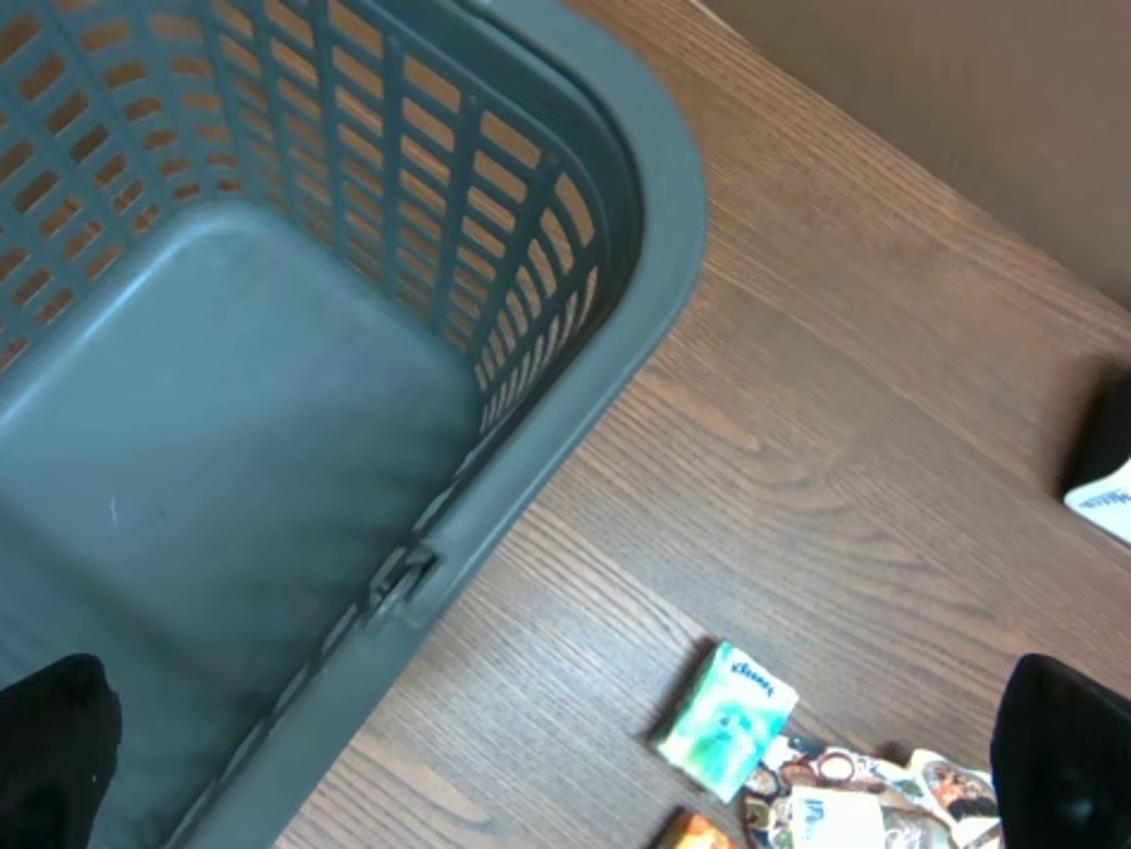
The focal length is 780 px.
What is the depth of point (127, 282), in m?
0.452
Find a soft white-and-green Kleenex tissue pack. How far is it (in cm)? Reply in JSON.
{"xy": [738, 702], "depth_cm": 44.8}
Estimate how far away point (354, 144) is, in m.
0.341
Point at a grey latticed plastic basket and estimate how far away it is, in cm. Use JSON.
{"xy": [225, 265], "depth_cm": 46.6}
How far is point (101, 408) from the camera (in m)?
0.441
